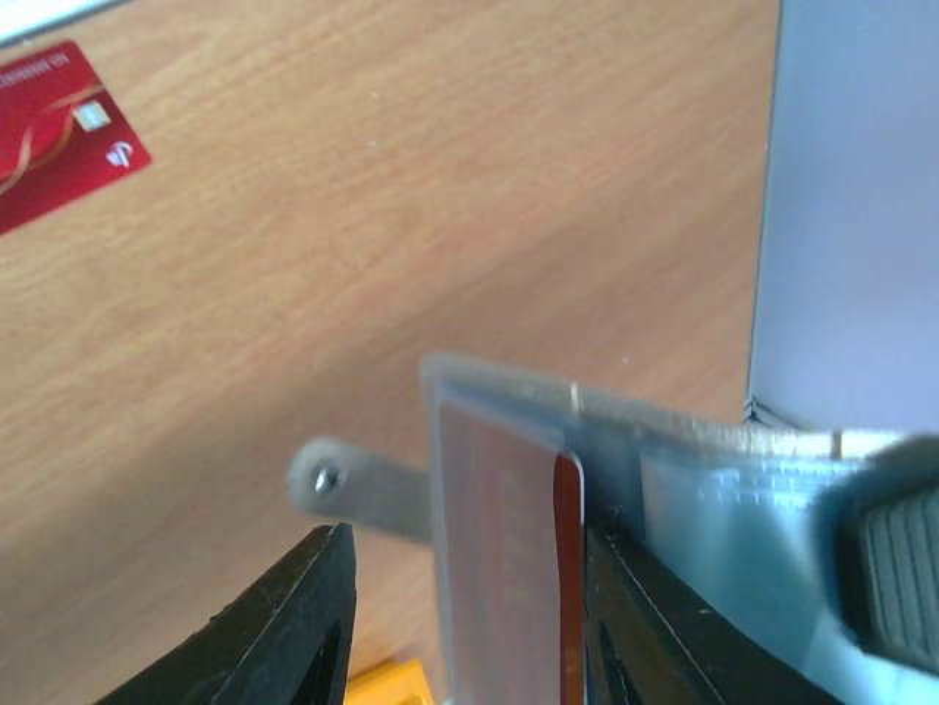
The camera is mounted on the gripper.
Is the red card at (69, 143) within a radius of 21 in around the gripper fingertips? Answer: Yes.
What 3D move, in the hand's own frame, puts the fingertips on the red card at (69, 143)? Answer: 6.6 in left, 1.8 in up and 7.1 in forward.
